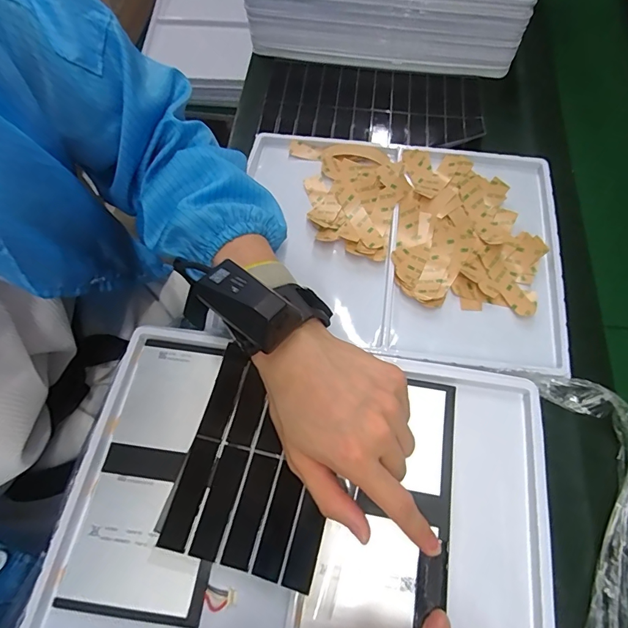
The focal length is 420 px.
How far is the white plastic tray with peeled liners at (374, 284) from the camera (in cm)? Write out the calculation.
Edge pixels: (249, 173), (554, 200)
Actual span ~ 30.6 cm
Span in pixels = sqrt((554 - 249)**2 + (200 - 173)**2) = 306 px
Distance from the camera = focal length * actual span / span in pixels = 420 * 30.6 / 306 = 42.0 cm
